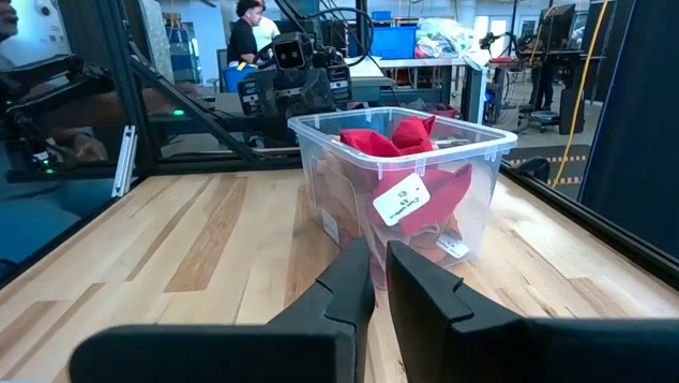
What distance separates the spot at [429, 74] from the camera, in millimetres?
3195 mm
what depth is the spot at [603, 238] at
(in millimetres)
441 mm
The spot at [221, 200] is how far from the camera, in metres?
0.591 m
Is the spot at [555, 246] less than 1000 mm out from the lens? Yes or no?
yes
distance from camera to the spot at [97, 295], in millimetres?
366 mm
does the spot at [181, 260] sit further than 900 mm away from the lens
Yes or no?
no
